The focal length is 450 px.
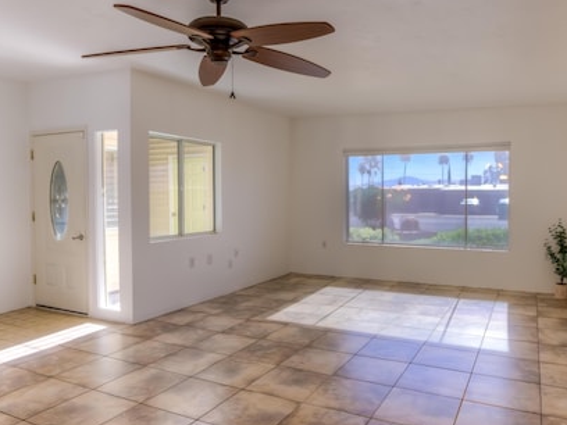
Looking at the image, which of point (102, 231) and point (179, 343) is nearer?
point (179, 343)

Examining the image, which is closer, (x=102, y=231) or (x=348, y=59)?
(x=348, y=59)

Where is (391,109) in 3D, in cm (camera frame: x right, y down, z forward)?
(155, -148, 623)

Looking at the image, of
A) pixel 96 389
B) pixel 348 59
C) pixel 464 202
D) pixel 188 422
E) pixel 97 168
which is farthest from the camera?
pixel 464 202

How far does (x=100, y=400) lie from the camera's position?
3079mm

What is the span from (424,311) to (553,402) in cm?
219

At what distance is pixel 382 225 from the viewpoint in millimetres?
6837

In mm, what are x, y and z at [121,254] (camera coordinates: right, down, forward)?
(-1627, 428, 4747)

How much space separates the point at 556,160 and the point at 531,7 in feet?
11.4

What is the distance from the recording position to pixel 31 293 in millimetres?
5582

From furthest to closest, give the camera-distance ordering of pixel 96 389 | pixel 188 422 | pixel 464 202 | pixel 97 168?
pixel 464 202, pixel 97 168, pixel 96 389, pixel 188 422

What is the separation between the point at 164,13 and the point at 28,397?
270 cm

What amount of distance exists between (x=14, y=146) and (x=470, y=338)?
5.30m

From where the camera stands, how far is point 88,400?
10.1 feet

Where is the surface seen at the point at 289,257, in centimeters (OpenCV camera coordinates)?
(13, 75, 747)

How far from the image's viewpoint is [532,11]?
9.11 feet

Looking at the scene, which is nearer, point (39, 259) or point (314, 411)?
point (314, 411)

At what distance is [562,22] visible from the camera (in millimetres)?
2936

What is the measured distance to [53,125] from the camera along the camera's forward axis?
522cm

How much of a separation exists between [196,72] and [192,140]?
1.11 metres

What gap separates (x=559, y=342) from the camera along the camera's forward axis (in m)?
3.83

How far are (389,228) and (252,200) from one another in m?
2.15

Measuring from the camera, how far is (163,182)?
17.3 ft
